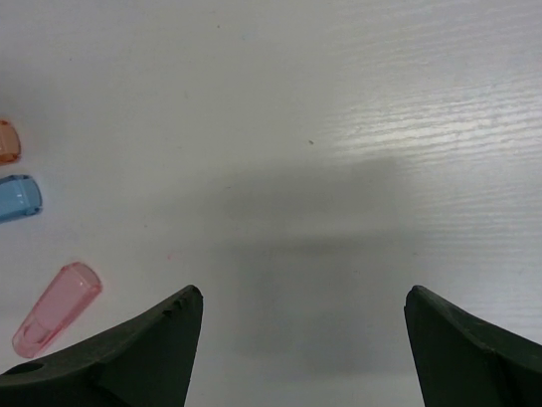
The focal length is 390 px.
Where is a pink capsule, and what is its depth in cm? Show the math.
Position in the image: (77, 285)
Endpoints: (40, 297), (68, 325)
Size in pixels = √((68 − 40)² + (325 − 297)²) = 40 px
True size ≈ 2.6 cm
Depth = focal length × true size ÷ size in pixels = 390 × 2.6 ÷ 40 = 25.4 cm
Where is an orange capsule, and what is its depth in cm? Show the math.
Position in the image: (1, 136)
Endpoints: (2, 119), (2, 164)
Size in pixels = 164 − 119 = 45 px
True size ≈ 2.8 cm
Depth = focal length × true size ÷ size in pixels = 390 × 2.8 ÷ 45 = 24.3 cm
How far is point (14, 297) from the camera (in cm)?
27.3
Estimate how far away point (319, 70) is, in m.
0.211
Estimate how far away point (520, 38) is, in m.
0.191
